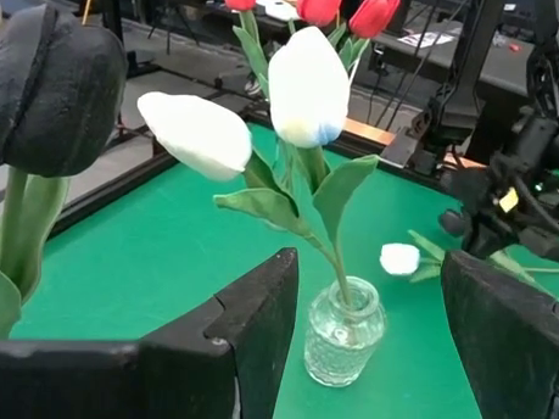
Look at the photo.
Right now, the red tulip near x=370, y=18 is thirty centimetres from the gripper tips.
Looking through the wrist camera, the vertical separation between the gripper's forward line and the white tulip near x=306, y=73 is five centimetres up.
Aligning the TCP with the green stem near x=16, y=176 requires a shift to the left.
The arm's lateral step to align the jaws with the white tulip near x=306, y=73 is two centimetres to the left.
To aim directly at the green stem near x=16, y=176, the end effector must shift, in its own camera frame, up.
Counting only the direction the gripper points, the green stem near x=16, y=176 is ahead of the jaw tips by one centimetre.
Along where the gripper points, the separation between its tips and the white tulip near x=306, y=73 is six centimetres.
